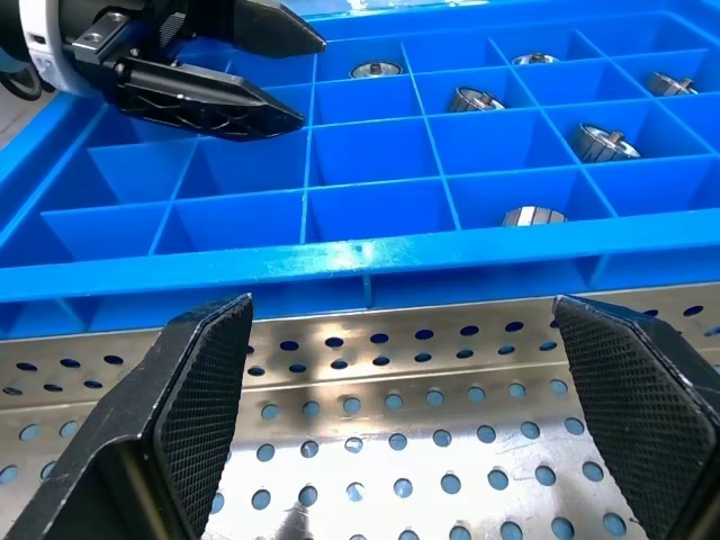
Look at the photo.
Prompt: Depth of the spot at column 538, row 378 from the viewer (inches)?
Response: 6.3 in

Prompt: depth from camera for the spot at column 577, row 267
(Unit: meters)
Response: 0.134 m

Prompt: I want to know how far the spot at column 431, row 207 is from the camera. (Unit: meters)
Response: 0.181 m

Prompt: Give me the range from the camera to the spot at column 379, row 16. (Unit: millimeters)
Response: 263 mm

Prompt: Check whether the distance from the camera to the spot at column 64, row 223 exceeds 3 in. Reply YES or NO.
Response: YES

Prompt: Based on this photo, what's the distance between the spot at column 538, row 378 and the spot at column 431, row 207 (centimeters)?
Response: 7.7 cm

